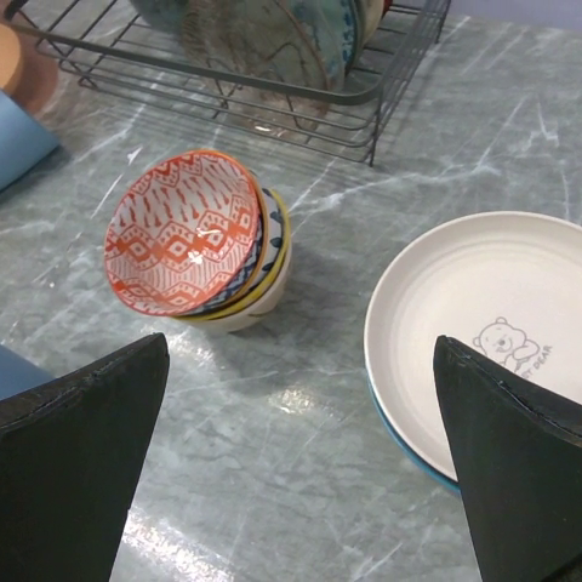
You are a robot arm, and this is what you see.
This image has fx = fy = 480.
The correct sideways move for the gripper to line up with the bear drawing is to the right.
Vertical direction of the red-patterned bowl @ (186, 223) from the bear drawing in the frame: up
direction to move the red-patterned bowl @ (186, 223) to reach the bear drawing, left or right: right
